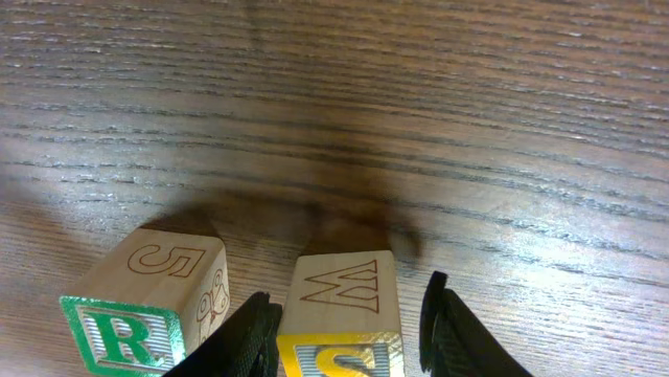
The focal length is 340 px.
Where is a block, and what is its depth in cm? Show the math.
Position in the image: (340, 330)
Edges: (283, 314), (398, 314)
Size in pixels = 398 − 283 = 115 px
True size ≈ 2.8 cm
Depth = focal length × true size / size in pixels = 340 × 2.8 / 115 = 8.3 cm
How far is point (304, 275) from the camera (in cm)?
9.6
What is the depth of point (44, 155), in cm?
10.0
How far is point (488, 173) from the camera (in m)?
0.090
